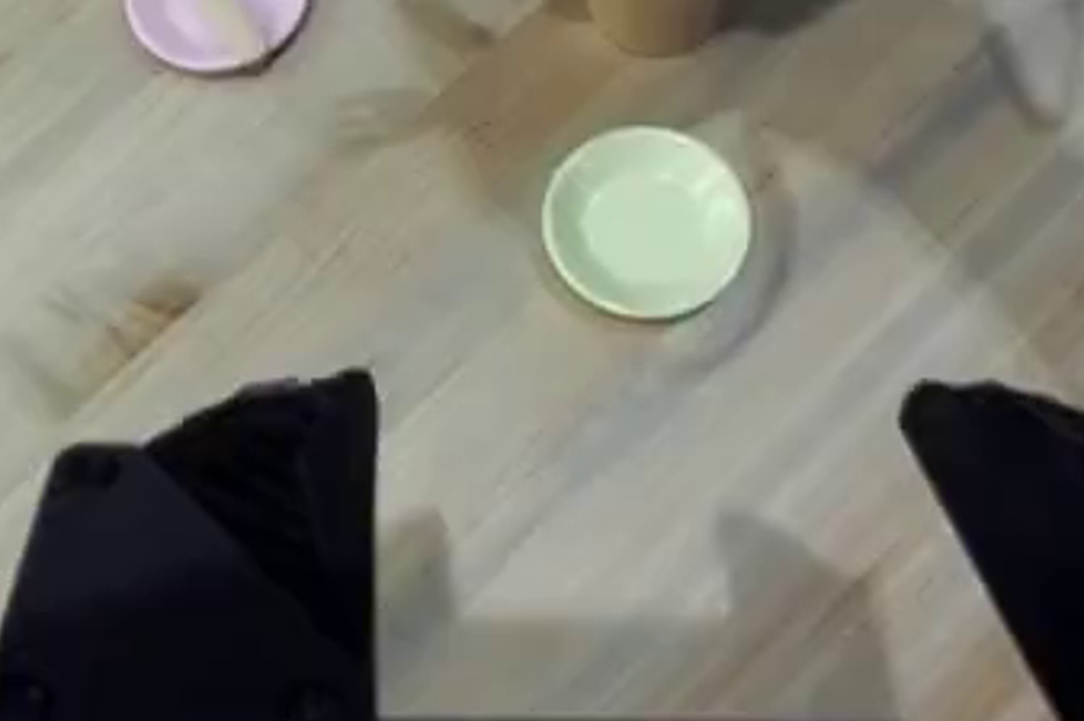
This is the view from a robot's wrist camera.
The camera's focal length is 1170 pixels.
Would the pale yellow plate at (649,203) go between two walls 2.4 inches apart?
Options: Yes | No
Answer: No
